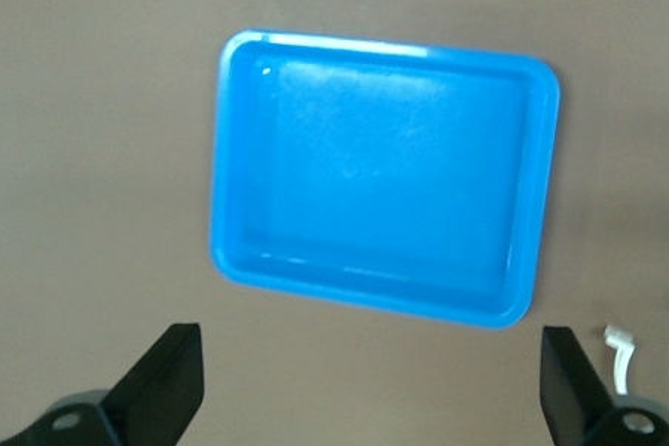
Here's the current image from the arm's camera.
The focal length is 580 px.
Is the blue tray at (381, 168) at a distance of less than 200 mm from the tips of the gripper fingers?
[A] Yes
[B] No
B

